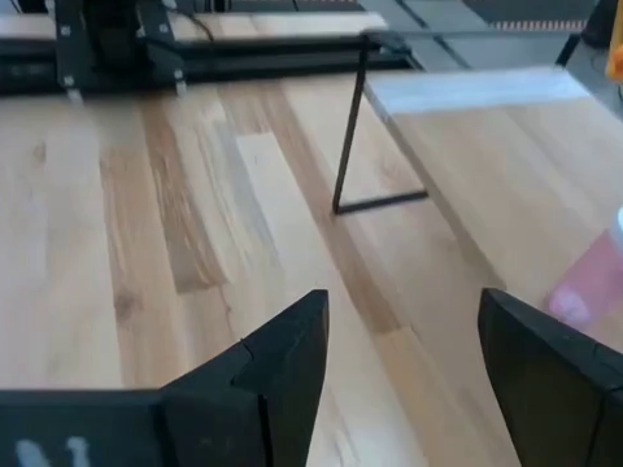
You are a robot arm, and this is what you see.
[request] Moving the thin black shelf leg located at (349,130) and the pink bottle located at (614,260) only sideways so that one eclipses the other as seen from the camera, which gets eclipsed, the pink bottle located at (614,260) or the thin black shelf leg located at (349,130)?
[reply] the thin black shelf leg
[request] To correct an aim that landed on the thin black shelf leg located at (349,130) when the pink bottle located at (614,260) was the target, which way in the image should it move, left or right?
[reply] right
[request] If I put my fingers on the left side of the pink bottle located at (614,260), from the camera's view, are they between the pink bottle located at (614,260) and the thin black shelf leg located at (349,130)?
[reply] yes
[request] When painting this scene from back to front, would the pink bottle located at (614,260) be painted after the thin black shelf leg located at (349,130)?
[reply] yes
